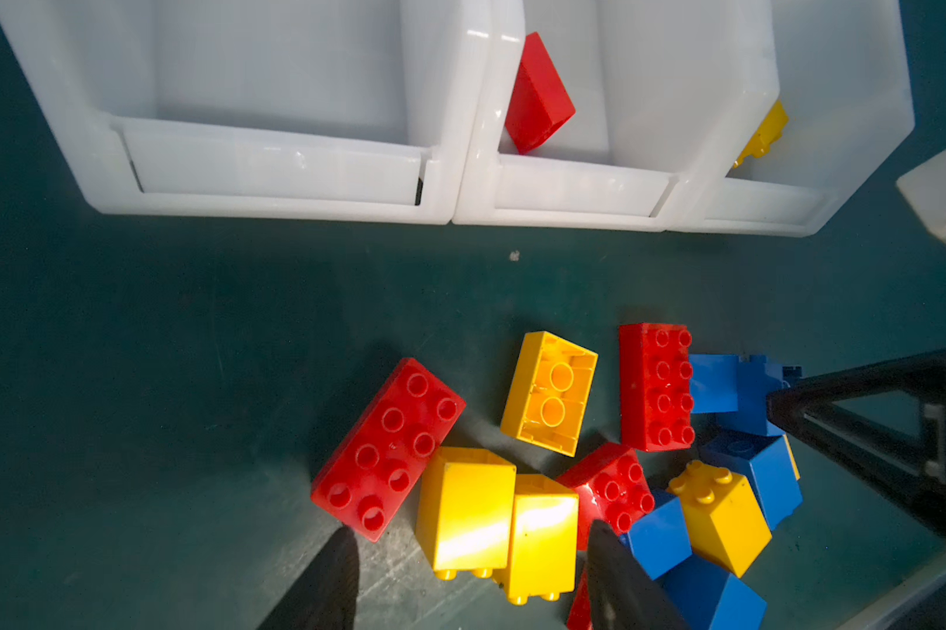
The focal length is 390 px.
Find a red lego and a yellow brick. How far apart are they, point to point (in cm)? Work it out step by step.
Red lego: at (366, 480), depth ≈ 15.5 cm
Yellow brick: at (553, 380), depth ≈ 18.6 cm
Gap across the image ≈ 8.6 cm
Depth gap = 18.6 - 15.5 = 3.1 cm
Distance = sqrt(gap across the image^2 + depth gap^2) = sqrt(8.6^2 + 3.1^2) = 9.1 cm
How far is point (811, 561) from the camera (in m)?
0.269
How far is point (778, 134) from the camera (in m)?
0.243
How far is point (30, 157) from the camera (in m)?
0.140
